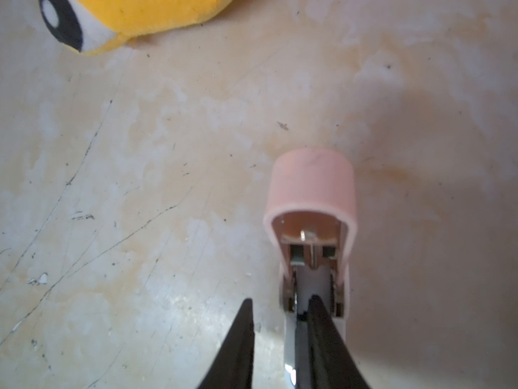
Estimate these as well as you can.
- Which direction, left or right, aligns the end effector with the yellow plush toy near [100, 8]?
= left
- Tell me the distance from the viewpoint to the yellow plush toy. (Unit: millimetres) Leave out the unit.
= 99
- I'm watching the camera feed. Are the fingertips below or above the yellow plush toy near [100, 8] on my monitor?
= below
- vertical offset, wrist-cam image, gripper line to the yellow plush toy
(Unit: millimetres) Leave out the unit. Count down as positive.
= -102
